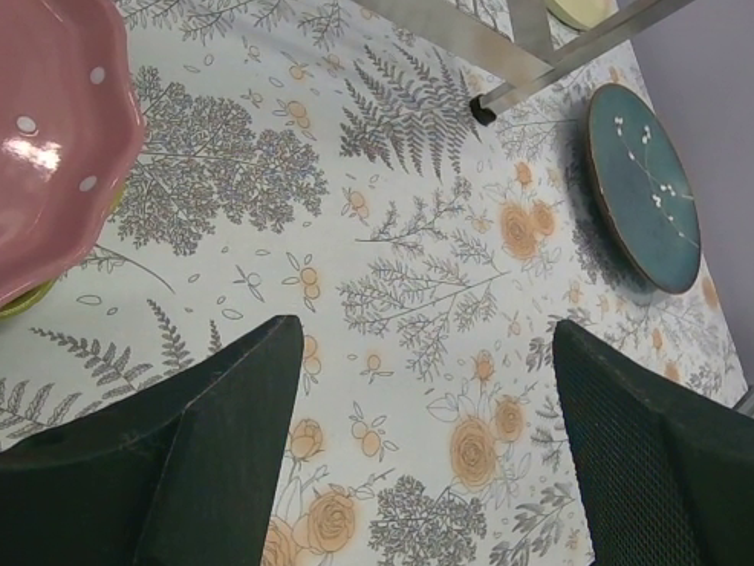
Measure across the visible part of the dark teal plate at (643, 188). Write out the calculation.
Physical span ≈ 21.3 cm
Edges: (599, 87), (684, 290)
Span in pixels = √((684 − 599)² + (290 − 87)²) = 220 px
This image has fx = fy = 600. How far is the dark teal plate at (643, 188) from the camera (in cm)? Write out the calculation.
Distance = focal length × physical span ÷ span in pixels = 600 × 21.3 ÷ 220 = 58.1 cm
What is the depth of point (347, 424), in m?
0.300
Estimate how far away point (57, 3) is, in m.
0.224
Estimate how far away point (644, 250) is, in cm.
56.6
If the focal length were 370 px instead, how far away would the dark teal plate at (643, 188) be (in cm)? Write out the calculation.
Distance = focal length × physical span ÷ span in pixels = 370 × 21.3 ÷ 220 = 35.8 cm
